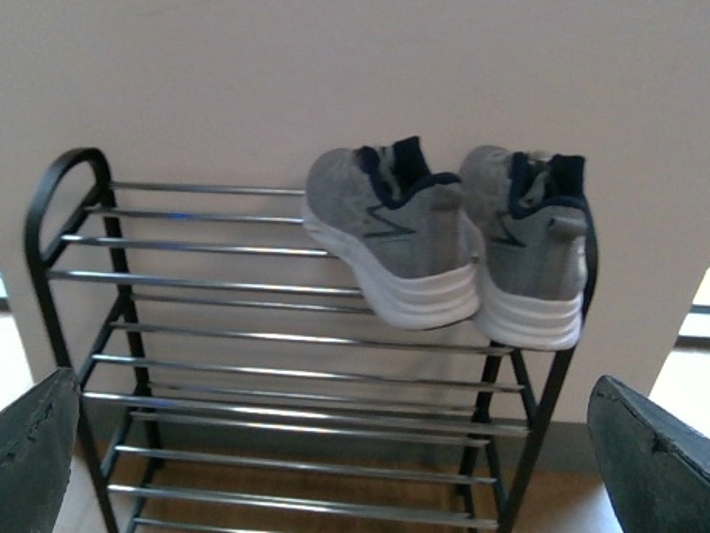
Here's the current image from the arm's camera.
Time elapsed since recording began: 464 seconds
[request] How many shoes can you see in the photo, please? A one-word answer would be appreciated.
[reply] Two
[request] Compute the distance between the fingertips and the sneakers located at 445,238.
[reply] 333 mm
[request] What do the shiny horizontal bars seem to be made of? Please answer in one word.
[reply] Metal
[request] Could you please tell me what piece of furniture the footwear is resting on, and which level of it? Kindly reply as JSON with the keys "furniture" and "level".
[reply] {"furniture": "shoe rack", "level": "top"}
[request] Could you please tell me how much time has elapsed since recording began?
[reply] 464 seconds
